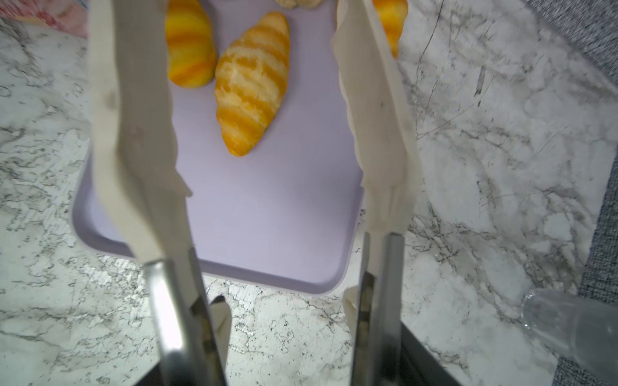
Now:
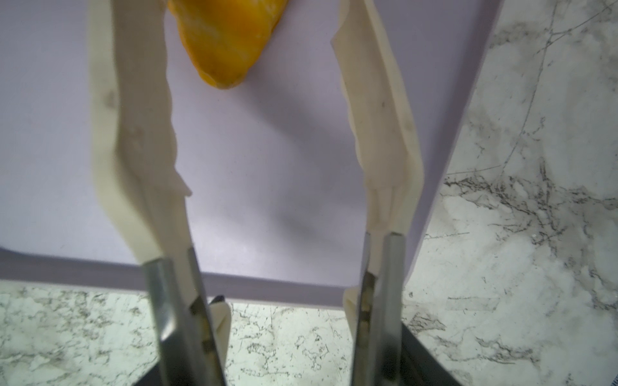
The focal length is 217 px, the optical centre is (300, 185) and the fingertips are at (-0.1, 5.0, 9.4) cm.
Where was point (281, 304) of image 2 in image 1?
[261, 292]
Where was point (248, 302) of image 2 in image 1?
[239, 288]
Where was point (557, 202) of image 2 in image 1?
[446, 232]
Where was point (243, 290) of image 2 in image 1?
[233, 277]
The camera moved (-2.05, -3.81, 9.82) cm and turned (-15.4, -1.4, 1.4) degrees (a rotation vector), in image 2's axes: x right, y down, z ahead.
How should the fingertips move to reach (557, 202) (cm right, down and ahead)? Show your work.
In image 1: (446, 232)
Lens distortion: small
Corrected for the turn = (446, 232) rotated by (15.4, 1.4, -1.4) degrees = (451, 170)
Parallax in x = 451 - 557 = -106 px
Pixels from centre = 451 - 300 = 151 px
Depth = (focal length * move right - pixels from centre * move ahead) / parallax = (217 * (-2.05) - 151 * 9.82) / (-106) = (-444.85 - 1482.82) / (-106) = -1927.67 / (-106) = 18.2 cm
Right of the camera: about 21.7 cm
Down from the camera: about 1.3 cm
Offset = (right, down, depth) - fingertips = (21.7, 1.3, 18.2) - (-0.1, 5.0, 9.4) = (21.8, -3.7, 8.8) cm
Would the fingertips close on that exact spot? no
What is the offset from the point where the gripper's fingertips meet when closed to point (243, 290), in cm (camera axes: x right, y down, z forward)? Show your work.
In image 1: (233, 277)
Lens distortion: small
Corrected for the turn = (233, 277) rotated by (15.4, 1.4, -1.4) degrees = (245, 215)
Parallax in y = 215 - 290 = -75 px
Pixels from centre = 215 - 185 = 30 px
Depth = (focal length * move down - pixels from centre * move ahead) / parallax = (217 * (-3.81) - 30 * 9.82) / (-75) = (-826.77 - 294.6) / (-75) = -1121.37 / (-75) = 15.0 cm
Right of the camera: about -3.9 cm
Down from the camera: about 6.8 cm
Offset = (right, down, depth) - fingertips = (-3.9, 6.8, 15.0) - (-0.1, 5.0, 9.4) = (-3.8, 1.8, 5.6) cm
Would the fingertips close on that exact spot? no
